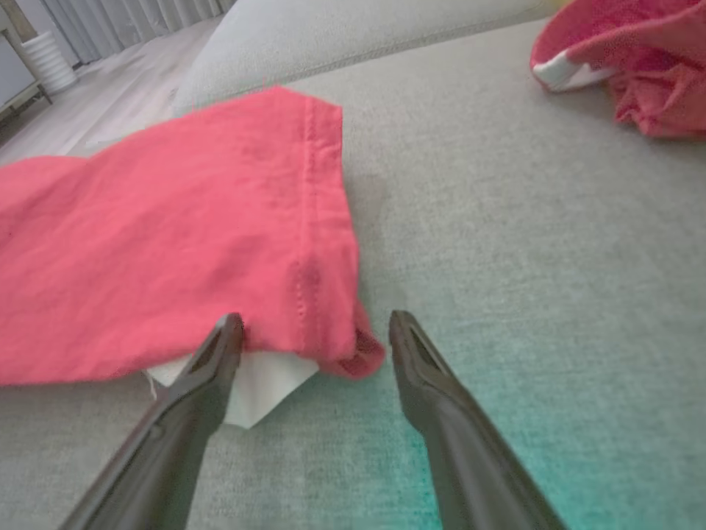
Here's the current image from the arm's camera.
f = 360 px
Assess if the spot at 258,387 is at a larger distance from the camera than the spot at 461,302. No
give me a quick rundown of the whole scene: Two dark gripper fingers are reaching toward a piece of red cloth lying on a grey upholstered surface, with something white poking out from under the cloth. Another crumpled reddish-pink fabric item sits at the upper right. Behind, there's a pale wood-look floor, a ribbed white container and grey curtains.
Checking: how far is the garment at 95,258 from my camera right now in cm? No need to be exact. Roughly 12 cm.
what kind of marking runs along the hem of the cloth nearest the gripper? There's a line of stitching running along the hem.
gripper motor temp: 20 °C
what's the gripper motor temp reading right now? 20 °C
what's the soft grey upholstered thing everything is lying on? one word Sofa
